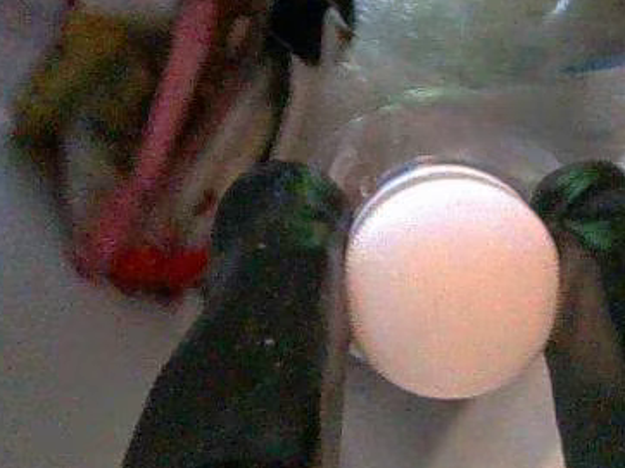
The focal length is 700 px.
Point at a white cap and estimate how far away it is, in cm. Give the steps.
Location: (453, 261)
Edges: (452, 164), (452, 398)
Size in the image = 398 - 164 = 234 px
Physical size ≈ 2.9 cm
Distance = focal length × physical size / size in the image = 700 × 2.9 / 234 = 8.7 cm
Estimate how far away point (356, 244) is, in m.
0.086
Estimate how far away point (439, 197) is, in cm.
8.6
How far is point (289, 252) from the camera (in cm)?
7.5
